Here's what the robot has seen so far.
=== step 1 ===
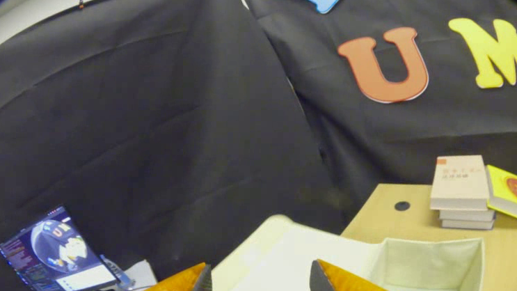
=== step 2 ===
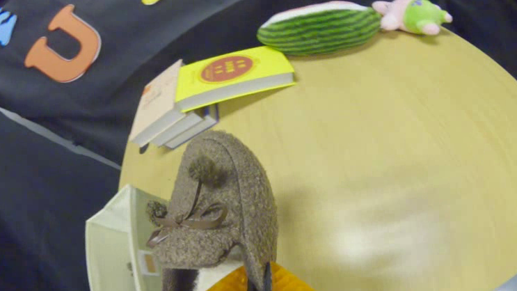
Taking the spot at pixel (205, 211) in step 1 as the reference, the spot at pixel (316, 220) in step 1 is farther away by 14.4 cm.
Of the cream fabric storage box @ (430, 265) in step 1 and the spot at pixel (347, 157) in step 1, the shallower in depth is the cream fabric storage box @ (430, 265) in step 1.
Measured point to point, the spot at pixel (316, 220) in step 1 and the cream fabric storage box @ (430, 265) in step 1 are 74.4 cm apart.
